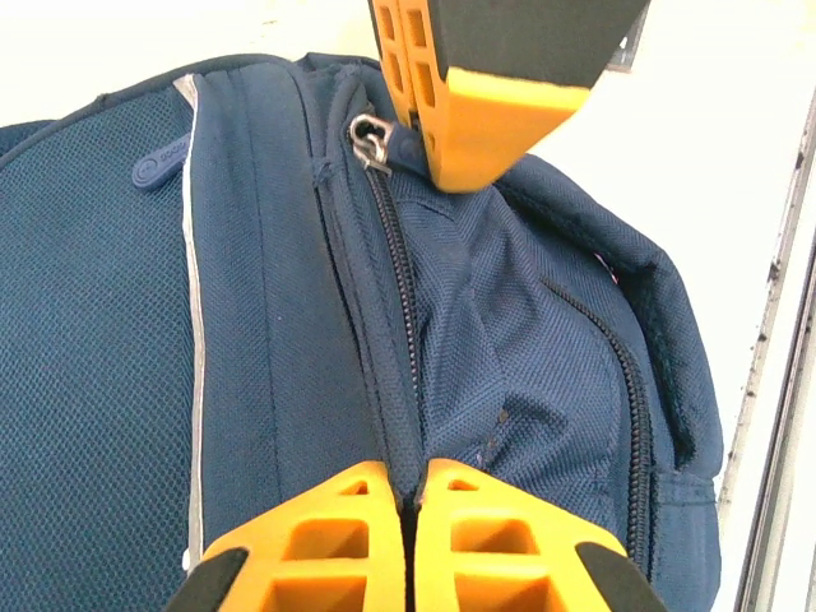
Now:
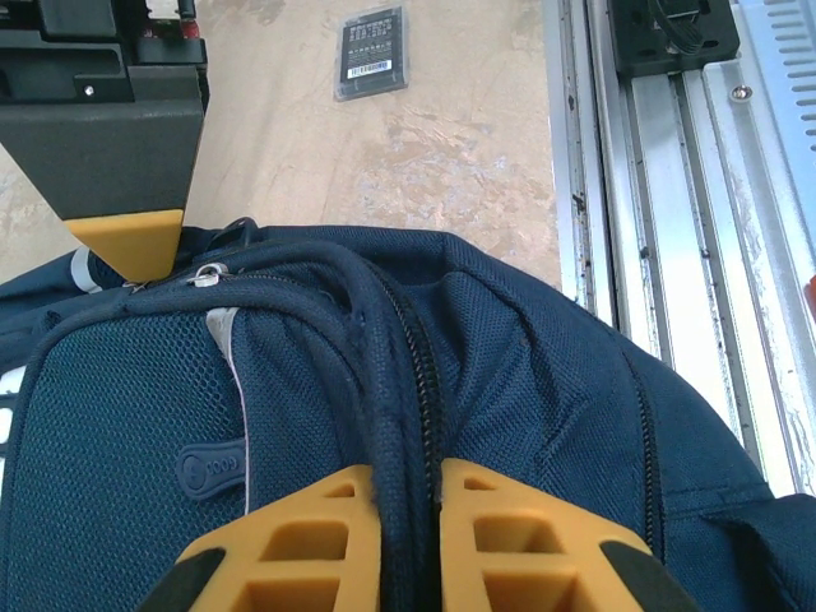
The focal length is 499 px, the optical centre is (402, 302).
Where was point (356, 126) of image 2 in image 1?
hidden
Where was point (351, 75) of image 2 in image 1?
hidden
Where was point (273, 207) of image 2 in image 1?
hidden
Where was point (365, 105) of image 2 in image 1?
hidden
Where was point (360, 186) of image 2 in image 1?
[547, 158]
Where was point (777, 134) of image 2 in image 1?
out of view
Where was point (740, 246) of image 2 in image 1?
out of view
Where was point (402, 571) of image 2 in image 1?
on the gripper
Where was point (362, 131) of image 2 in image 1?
hidden
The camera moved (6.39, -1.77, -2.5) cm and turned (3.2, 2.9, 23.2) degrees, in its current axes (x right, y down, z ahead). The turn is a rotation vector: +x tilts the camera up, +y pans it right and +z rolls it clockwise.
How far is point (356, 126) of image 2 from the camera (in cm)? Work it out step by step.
Match in image 1: hidden, so can't triangulate
Depth by eye ≈ 36.3 cm
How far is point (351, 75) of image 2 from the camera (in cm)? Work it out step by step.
Match in image 1: hidden, so can't triangulate
Depth by eye ≈ 37.6 cm
